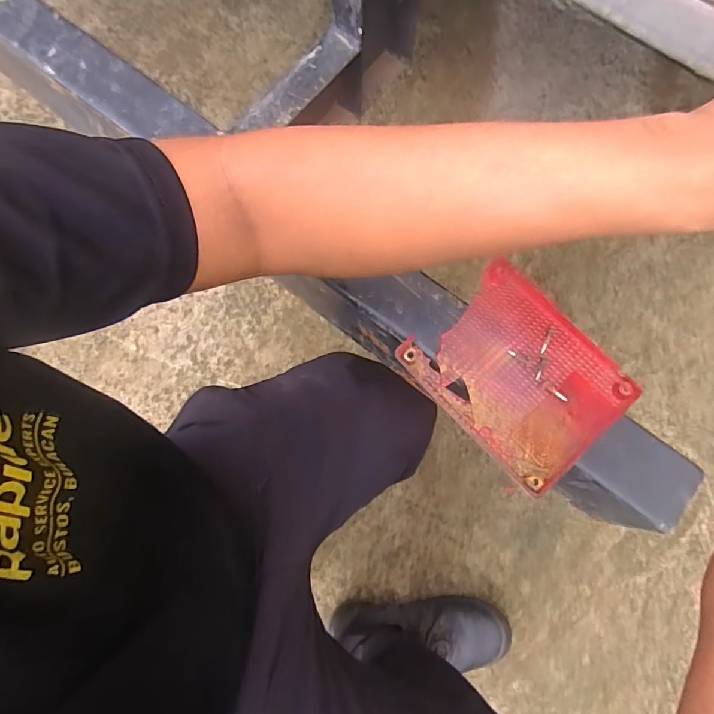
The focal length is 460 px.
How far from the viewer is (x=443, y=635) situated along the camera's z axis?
0.713 m

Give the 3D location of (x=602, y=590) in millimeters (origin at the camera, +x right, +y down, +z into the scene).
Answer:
(434, 413, 812)

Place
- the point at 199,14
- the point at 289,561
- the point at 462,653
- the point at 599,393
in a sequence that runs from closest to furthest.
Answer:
1. the point at 599,393
2. the point at 289,561
3. the point at 462,653
4. the point at 199,14

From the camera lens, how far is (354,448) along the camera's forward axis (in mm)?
521

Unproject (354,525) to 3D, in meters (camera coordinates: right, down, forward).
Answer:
(-0.004, 0.305, 0.829)

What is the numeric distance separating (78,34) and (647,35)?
1.623ft

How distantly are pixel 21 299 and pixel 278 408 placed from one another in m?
0.347

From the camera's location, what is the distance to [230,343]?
90.3 centimetres

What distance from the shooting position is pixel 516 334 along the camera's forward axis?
0.380 metres

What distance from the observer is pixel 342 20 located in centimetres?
43.3

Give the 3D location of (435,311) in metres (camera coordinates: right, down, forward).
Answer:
(0.065, -0.038, 0.382)

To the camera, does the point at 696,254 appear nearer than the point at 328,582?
No

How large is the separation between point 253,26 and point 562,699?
1516 mm

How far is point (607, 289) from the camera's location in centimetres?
92.4

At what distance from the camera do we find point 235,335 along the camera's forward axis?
0.905 meters

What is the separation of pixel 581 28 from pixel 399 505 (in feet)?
3.584

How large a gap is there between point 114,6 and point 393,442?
4.054ft

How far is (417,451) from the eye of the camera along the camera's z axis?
597 millimetres

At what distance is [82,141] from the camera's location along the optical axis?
0.757 feet

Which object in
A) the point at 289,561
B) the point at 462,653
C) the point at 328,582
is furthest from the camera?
the point at 328,582

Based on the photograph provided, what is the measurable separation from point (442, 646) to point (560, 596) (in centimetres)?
24.3

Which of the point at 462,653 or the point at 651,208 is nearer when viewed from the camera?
the point at 651,208

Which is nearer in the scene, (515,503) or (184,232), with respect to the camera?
(184,232)
